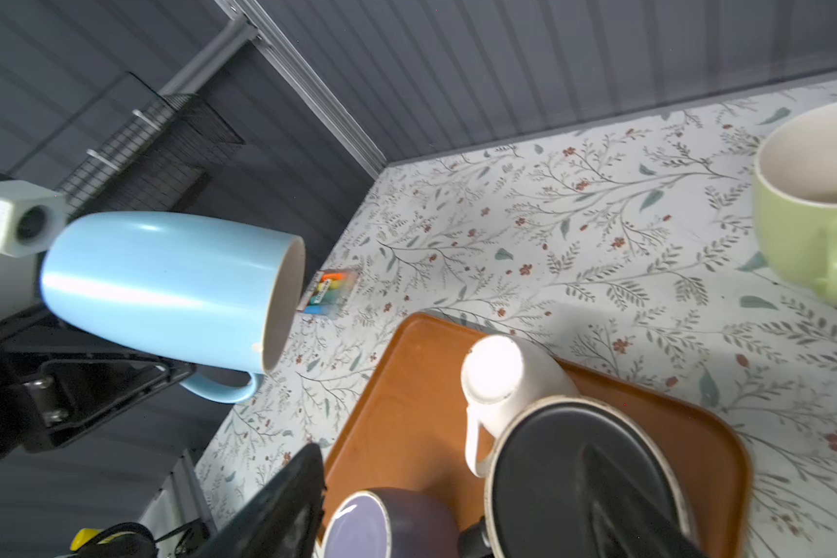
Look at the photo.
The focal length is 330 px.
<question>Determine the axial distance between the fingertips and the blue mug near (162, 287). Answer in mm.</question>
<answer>85</answer>
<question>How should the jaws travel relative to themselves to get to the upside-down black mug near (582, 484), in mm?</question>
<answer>right by 39 / down by 6 / back by 4</answer>
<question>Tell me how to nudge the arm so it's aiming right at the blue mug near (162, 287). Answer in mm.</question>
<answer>left by 144 / up by 7</answer>
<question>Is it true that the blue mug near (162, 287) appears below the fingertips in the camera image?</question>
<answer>no</answer>
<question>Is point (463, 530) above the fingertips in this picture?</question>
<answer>no</answer>
